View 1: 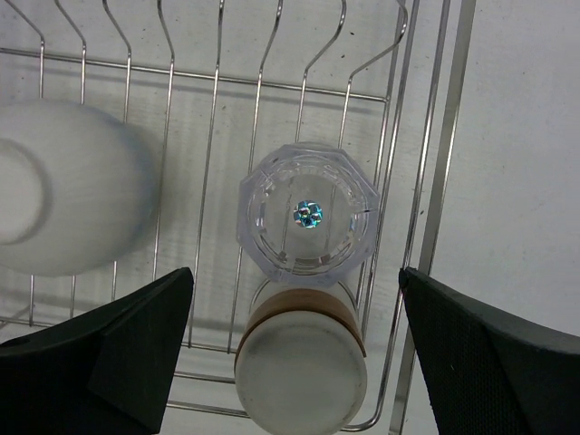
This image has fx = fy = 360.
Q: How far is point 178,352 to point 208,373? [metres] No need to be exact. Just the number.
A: 0.18
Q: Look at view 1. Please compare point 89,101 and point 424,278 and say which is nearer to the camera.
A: point 424,278
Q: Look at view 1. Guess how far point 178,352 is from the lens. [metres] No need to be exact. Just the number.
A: 0.13
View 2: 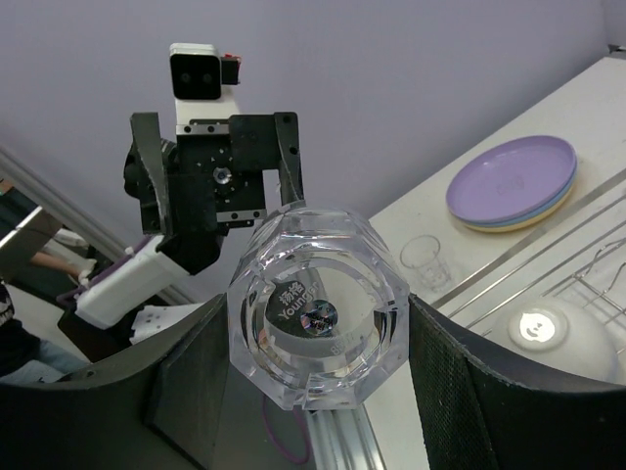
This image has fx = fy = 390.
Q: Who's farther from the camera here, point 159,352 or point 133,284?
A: point 133,284
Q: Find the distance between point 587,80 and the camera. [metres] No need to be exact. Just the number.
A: 0.72
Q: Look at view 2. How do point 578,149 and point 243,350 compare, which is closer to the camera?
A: point 243,350
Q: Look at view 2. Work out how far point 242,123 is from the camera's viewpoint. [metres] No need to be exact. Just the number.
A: 0.33
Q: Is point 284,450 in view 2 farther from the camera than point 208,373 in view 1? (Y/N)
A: Y
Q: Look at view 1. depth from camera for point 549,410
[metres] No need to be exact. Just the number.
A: 0.06
